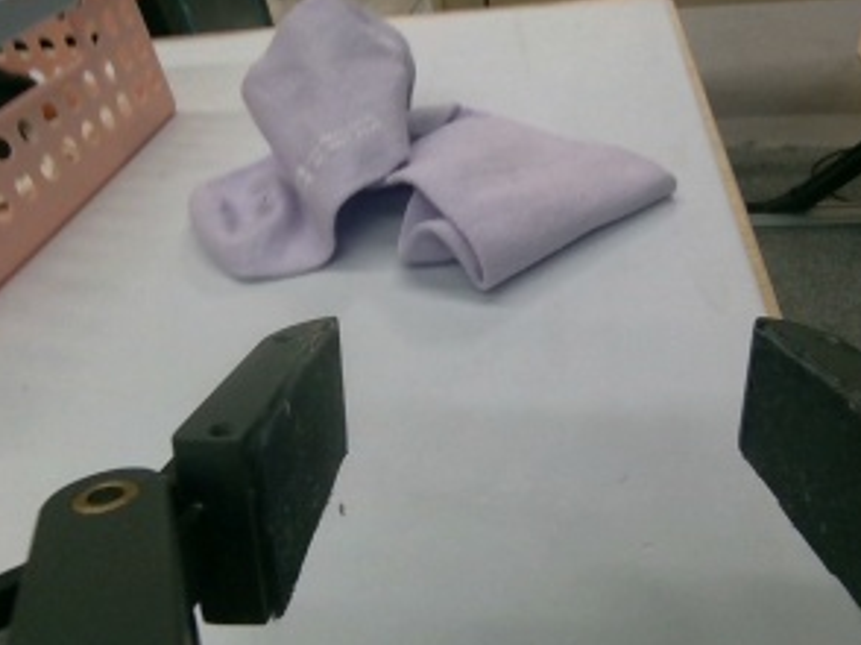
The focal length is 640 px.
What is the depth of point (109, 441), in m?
0.174
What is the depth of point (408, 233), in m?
0.206
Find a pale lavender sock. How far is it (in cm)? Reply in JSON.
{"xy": [329, 83], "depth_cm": 22.4}
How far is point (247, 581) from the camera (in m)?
0.071
